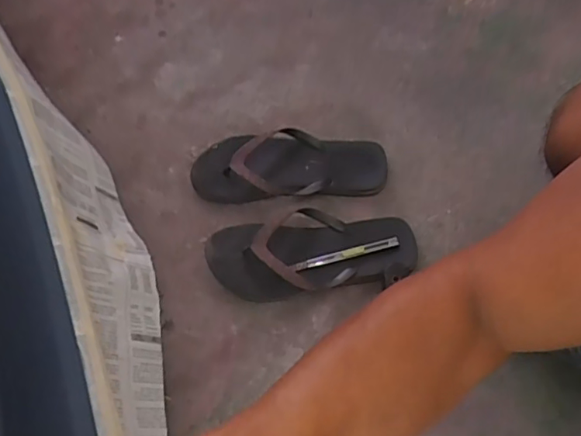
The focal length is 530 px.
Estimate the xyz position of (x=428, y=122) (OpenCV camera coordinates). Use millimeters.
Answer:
(212, -146, 809)

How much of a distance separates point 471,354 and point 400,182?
45.6 cm

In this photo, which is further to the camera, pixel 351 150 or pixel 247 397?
pixel 351 150

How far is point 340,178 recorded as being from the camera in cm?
75.4

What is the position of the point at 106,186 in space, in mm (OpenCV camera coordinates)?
(-236, -40, 697)

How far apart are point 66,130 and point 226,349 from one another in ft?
1.08

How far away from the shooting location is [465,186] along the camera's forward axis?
768 millimetres

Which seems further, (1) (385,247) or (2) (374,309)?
(1) (385,247)

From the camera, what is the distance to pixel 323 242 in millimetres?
714

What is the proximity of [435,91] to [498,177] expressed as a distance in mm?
184

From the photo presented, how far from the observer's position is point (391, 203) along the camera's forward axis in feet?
2.46

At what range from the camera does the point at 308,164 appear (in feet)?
2.50

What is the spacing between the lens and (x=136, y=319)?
0.59 meters

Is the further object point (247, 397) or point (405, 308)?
point (247, 397)

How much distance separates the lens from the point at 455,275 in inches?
13.58

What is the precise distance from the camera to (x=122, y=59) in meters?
0.90

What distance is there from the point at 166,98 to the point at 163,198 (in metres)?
0.18

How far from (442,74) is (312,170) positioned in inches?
12.48

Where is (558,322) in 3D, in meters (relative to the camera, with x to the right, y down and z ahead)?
(0.156, 0.061, 0.304)

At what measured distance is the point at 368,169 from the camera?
76.1cm

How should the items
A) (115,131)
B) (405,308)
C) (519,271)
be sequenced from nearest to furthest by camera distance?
(519,271) → (405,308) → (115,131)

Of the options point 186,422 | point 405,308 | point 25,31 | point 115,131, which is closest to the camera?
point 405,308

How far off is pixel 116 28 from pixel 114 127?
204 mm
